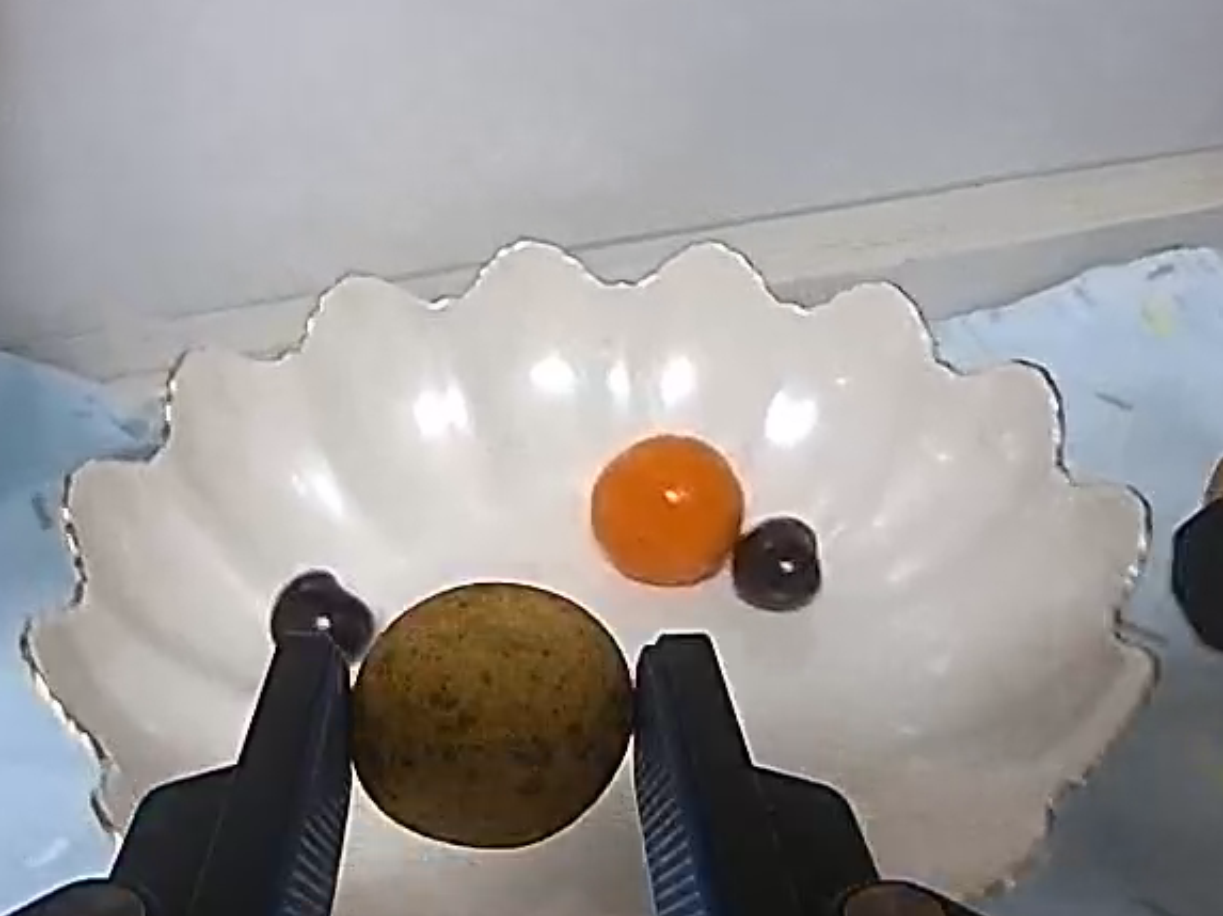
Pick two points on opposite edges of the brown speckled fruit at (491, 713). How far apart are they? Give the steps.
Physical span: about 2.5 cm
Edge pixels: (491, 583), (491, 850)
Apparent span = 850 - 583 = 267 px
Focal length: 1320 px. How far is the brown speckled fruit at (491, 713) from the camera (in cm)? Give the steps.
Depth = focal length * physical span / apparent span = 1320 * 2.5 / 267 = 12.4 cm
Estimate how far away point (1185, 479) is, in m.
0.413
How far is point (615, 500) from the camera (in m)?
0.382
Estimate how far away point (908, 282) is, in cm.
49.4
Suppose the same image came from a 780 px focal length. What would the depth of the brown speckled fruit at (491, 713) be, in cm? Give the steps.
Depth = focal length * physical span / apparent span = 780 * 2.5 / 267 = 7.3 cm
